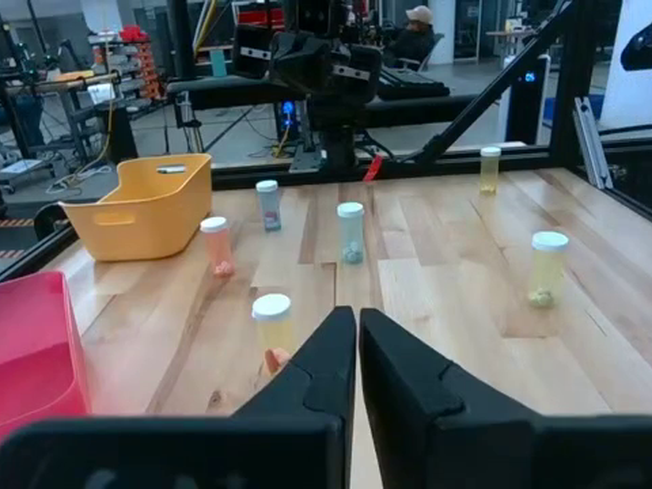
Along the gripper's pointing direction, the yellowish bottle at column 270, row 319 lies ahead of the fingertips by 17.8 centimetres.
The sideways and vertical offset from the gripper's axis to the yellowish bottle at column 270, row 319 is 4.4 centimetres left and 9.8 centimetres down.
